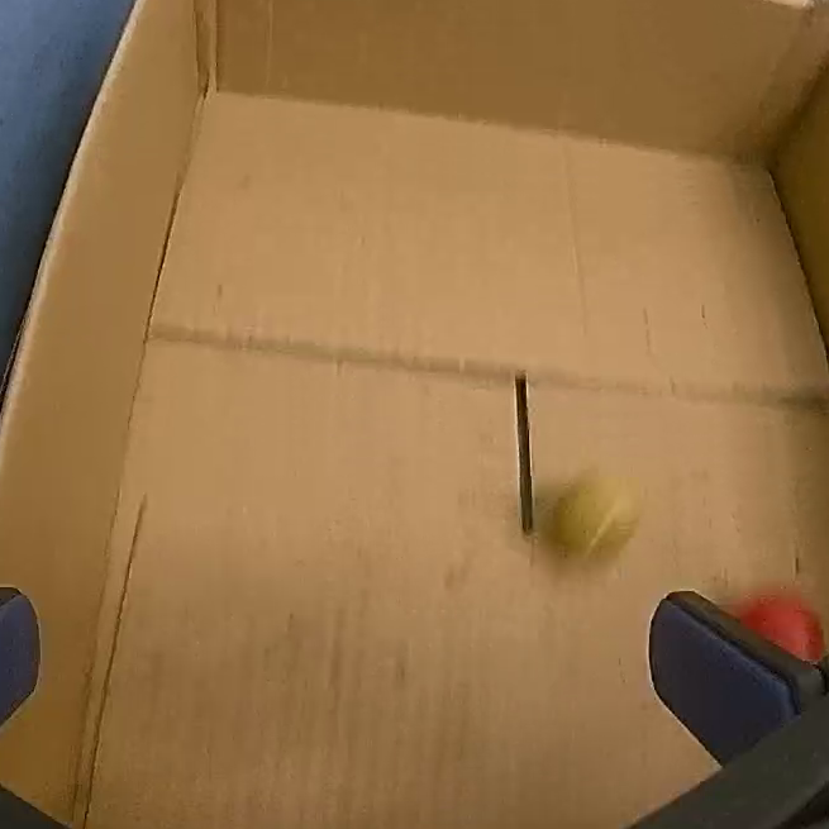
Input: With an aperture of 20 mm, is the gripper too narrow for the yellow-green fruit at (590,522)?
1) Yes
2) No
Output: 1)
Input: right or left: where does the cardboard box at (392,162) have to go to get to the yellow-green fruit at (590,522)?
1) right
2) left
Output: 1)
Input: In the image, to move the yellow-green fruit at (590,522) to the cardboard box at (392,162), is the direction down or up?
1) up
2) down
Output: 1)
